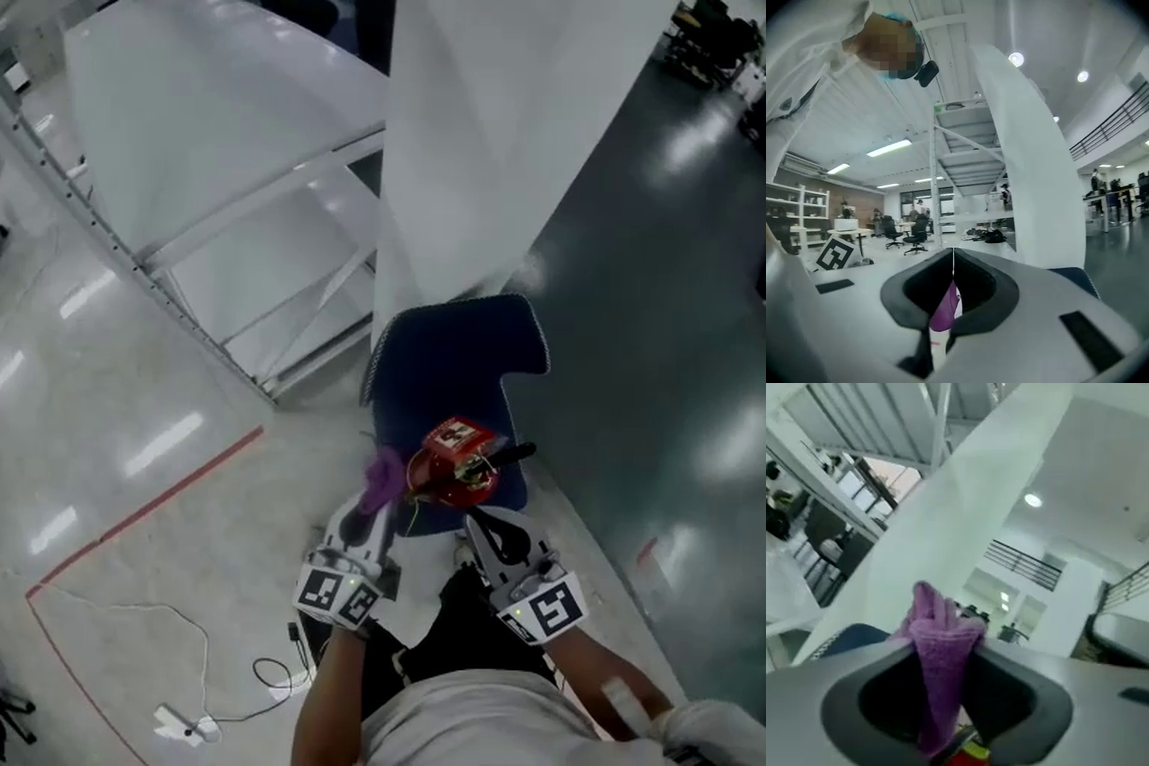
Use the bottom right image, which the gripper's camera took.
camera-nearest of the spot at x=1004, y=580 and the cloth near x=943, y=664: the cloth near x=943, y=664
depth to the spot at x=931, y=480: 57 centimetres
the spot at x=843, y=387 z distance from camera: 54 centimetres
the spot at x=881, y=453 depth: 95 centimetres
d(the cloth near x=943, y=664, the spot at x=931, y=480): 59 centimetres
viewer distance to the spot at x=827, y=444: 121 centimetres
